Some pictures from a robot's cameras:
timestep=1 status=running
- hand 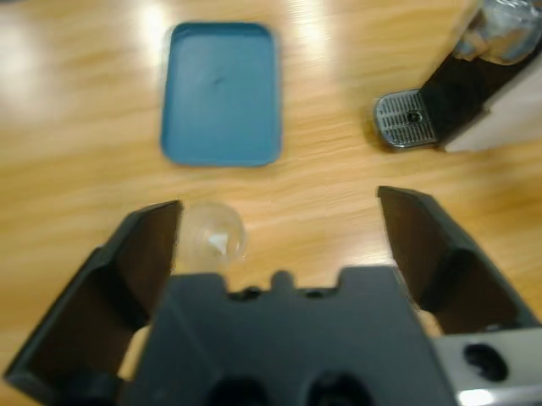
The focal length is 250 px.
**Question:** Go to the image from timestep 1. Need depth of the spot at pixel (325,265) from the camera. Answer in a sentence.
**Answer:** Its depth is about 338 mm.

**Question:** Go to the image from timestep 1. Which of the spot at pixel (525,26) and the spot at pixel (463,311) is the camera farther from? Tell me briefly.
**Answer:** Looks like the spot at pixel (525,26).

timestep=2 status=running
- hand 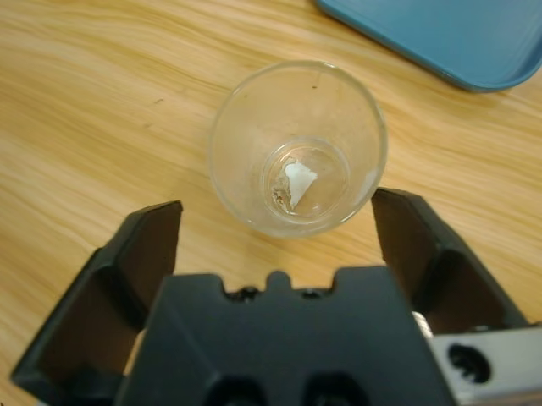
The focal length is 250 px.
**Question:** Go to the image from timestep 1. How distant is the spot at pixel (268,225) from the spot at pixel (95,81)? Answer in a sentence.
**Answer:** It's about 340 mm.

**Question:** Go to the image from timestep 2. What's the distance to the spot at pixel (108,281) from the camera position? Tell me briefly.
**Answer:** Maybe 73 mm.

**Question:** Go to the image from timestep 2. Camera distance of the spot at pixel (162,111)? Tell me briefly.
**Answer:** 208 mm.

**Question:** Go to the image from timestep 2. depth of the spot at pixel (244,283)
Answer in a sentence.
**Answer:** That's 190 mm.

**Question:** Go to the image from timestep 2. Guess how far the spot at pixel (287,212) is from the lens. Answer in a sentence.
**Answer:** The camera is 177 mm from the spot at pixel (287,212).

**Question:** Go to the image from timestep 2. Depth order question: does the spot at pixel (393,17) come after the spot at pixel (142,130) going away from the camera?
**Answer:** No.

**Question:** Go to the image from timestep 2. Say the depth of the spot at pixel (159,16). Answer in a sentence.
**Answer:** I'd say 211 mm.

